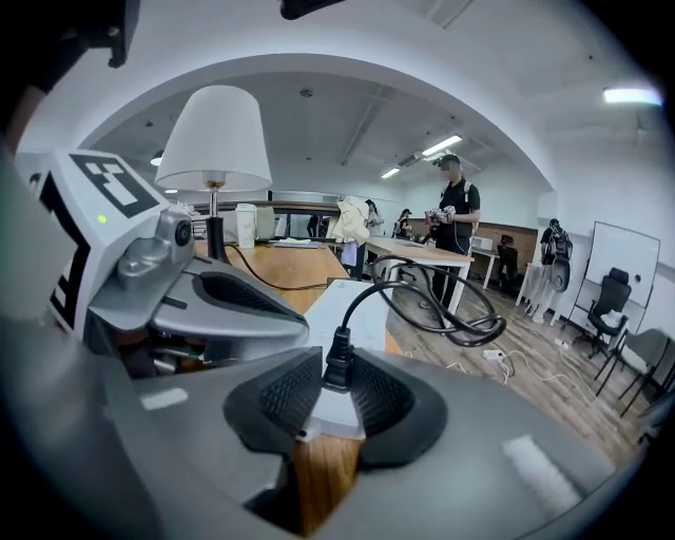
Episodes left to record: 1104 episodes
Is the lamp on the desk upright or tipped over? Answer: The lamp is standing upright.
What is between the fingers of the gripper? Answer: A black plug with a black cable attached is between the gripper's fingers.
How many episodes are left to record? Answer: There are 1104 episodes left to record.
How far away does the black plug at pixel (339, 364) sit from the point where this was shot? Answer: 10.0 cm
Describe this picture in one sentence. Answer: A gripper holds a black plug on a cable over a wooden desk with a white-shaded lamp, in a bright office where people stand near tables and a whiteboard stands on the right.
